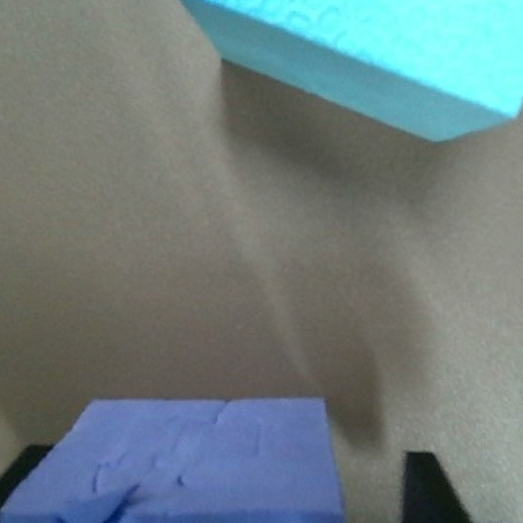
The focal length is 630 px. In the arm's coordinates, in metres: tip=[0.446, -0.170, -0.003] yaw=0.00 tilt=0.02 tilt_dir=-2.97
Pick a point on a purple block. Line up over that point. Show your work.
Purple block: pixel (185, 502)
Going straight down, the gripper lands at: (232, 486)
Offset right in the picture ≈ -0.003 m
Offset up in the picture ≈ 0.022 m (measured parallel to the ground, though from here the point appears below the landing spot)
Picture right, in the arm's axes = (cos(yaw), sin(yaw)) = (cos(0.00), sin(0.00)) = (1.000, 0.000)
Picture up, in the arm's axes = (-sin(yaw), cos(yaw)) = (0.000, 1.000)
Move = offset right · picture right + offset up · picture up = -0.003 · (1.000, 0.000) + 0.022 · (0.000, 1.000) = (-0.003, 0.022) m
Target = tip + move = (0.446, -0.170) + (-0.003, 0.022) = (0.443, -0.148) m
Distance to move = √((-0.003)² + 0.022²) = 0.022 m
Already lined up (within 0.02 m)? 0.022 ≥ 0.02, so no
